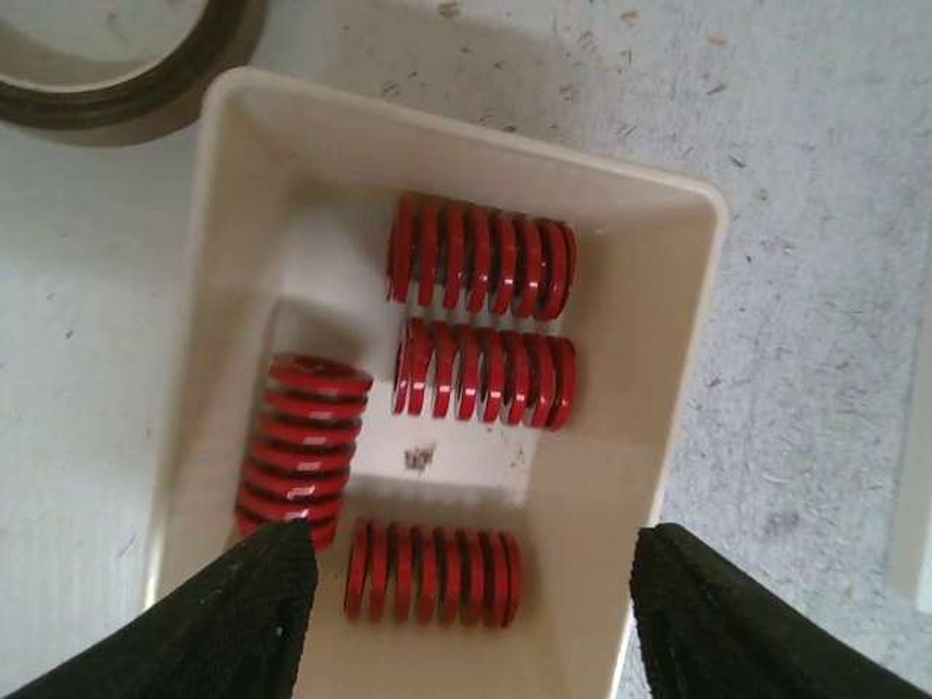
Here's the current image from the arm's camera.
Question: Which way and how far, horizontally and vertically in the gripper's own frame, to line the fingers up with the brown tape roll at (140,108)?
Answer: Left 8.9 centimeters; up 6.7 centimeters.

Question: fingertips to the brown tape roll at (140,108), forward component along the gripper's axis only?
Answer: Around 8.8 centimeters.

